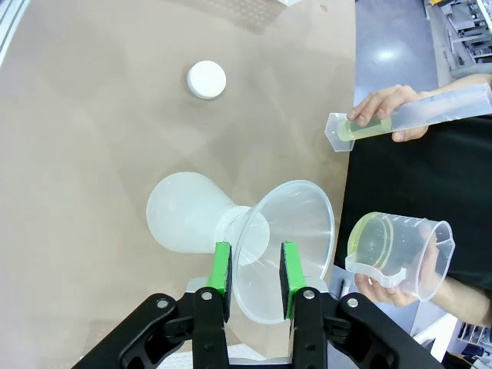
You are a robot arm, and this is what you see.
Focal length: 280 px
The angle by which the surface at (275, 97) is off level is 0 deg.
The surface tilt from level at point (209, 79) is 1 deg.
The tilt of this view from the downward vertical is 29 deg.
